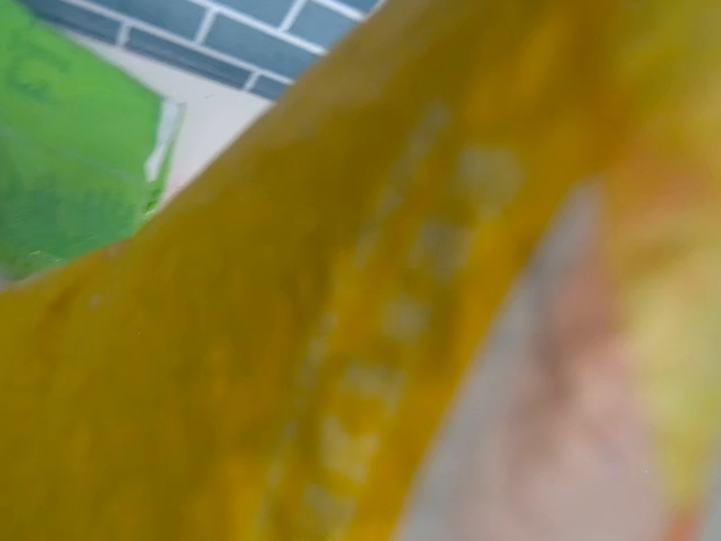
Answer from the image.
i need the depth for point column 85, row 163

21.7 cm

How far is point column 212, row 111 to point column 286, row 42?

8.4 cm

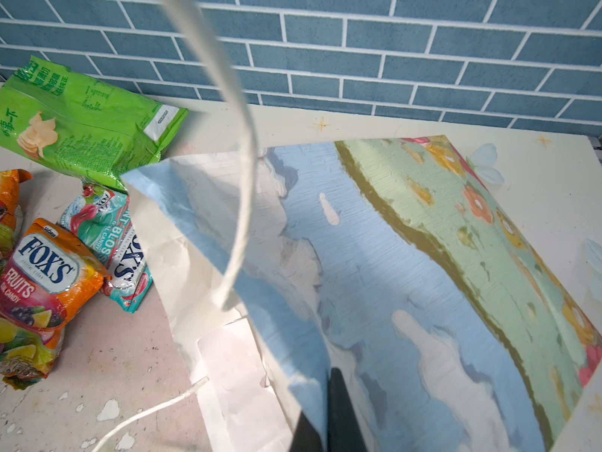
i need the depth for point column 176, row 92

51.8 cm

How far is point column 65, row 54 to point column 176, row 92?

18.6 cm

